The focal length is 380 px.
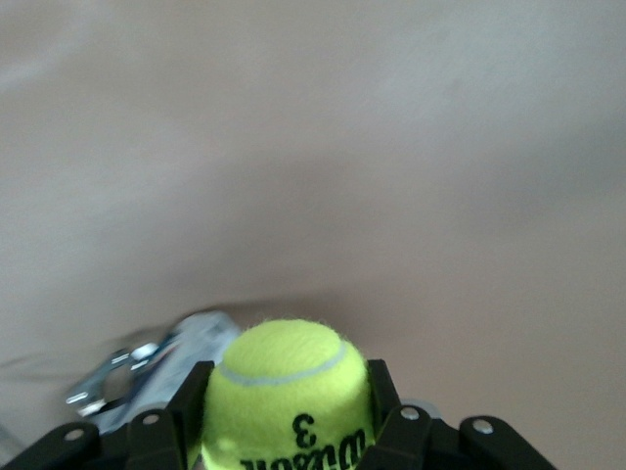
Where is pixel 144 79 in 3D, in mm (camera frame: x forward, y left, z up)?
(368, 168, 154)

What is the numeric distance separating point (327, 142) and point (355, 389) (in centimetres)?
28.3

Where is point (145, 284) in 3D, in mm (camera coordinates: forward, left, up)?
(428, 193, -54)

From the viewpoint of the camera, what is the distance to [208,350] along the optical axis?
36.8cm

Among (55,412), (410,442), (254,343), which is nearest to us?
(410,442)

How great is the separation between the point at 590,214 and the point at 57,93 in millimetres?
549

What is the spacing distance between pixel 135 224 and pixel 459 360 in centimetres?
39.2

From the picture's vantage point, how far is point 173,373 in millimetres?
321

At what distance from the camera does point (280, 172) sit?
385 millimetres

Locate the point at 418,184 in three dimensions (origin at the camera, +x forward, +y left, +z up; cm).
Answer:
(37.9, -10.3, 5.2)

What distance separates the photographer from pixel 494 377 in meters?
0.434

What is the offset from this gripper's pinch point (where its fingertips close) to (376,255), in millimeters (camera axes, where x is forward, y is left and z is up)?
(238, -75, 40)

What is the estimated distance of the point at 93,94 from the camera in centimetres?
37.5

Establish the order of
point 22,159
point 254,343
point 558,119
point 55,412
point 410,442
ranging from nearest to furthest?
point 410,442
point 254,343
point 558,119
point 22,159
point 55,412

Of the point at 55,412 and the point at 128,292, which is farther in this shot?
the point at 55,412

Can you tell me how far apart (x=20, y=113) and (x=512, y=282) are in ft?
1.776

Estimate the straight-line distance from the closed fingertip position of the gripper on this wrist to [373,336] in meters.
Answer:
0.280

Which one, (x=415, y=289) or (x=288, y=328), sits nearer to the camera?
(x=288, y=328)

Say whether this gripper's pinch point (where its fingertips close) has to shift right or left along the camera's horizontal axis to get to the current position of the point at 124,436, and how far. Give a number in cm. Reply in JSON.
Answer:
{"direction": "left", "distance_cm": 4.5}

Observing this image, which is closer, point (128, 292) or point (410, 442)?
point (410, 442)

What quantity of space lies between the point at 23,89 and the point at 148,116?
0.128 metres

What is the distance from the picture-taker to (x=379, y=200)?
1.266ft

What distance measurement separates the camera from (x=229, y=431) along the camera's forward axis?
0.119 metres

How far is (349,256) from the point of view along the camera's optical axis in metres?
0.404

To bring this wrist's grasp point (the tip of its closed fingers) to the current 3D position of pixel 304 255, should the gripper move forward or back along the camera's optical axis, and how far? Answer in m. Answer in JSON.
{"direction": "forward", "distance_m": 0.243}

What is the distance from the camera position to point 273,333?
144 millimetres

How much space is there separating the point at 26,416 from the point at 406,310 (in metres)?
0.510
